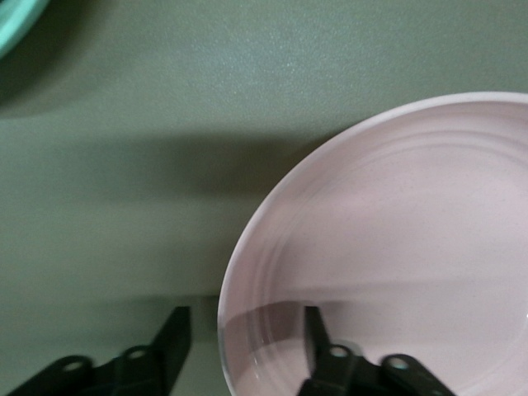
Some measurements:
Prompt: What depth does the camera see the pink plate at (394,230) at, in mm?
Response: Approximately 148 millimeters

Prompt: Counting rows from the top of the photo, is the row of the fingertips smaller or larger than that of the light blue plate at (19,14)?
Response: Larger

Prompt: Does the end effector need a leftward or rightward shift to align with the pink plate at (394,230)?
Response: Right

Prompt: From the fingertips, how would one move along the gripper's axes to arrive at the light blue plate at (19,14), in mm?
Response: 67 millimeters to the left, 126 millimeters up, 54 millimeters back

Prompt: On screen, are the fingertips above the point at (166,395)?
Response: Yes

